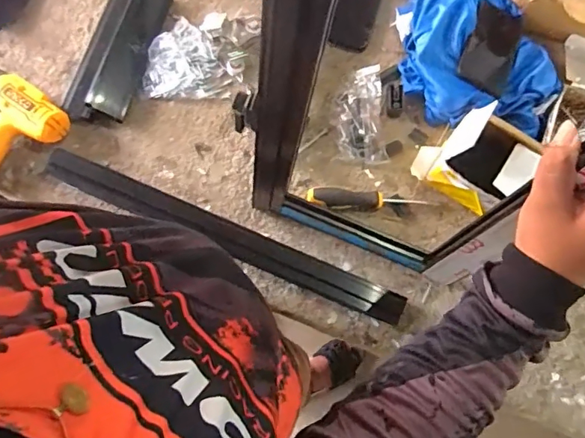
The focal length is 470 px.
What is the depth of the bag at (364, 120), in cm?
72.6
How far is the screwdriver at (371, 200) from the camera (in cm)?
70.3
